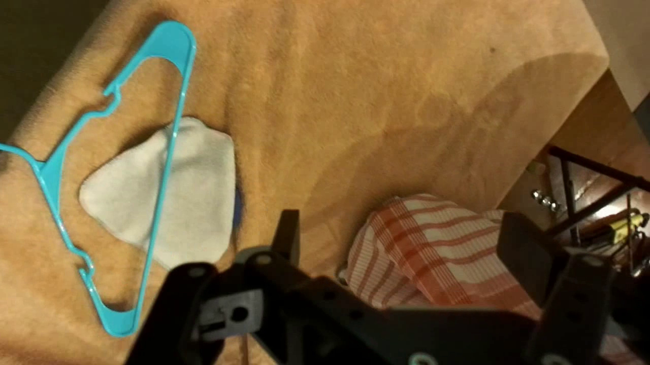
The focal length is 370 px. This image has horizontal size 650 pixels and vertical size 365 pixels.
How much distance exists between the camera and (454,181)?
0.61 meters

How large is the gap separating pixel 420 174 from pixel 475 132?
0.360 feet

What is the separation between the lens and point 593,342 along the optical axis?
75 millimetres

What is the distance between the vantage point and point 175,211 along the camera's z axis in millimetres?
467

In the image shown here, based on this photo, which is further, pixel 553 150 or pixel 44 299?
pixel 553 150

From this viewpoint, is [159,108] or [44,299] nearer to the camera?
[159,108]

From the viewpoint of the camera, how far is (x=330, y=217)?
568 mm

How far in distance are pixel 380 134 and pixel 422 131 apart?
0.07 m

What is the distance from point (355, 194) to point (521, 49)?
0.33 meters

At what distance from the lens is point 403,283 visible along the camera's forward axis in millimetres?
512

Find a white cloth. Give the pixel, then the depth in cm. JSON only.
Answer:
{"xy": [203, 203], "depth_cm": 46.8}

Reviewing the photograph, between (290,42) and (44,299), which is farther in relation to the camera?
(44,299)

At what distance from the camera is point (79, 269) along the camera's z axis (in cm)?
48.2

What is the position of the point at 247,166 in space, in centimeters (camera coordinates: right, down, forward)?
(-10.7, -2.4, 49.4)

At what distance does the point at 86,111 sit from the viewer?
415mm

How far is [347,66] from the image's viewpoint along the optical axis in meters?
0.49

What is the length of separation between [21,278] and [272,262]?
1.730 ft

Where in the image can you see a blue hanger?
[50, 177]

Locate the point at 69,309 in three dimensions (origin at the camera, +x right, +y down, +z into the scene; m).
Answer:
(-0.353, 0.172, 0.510)
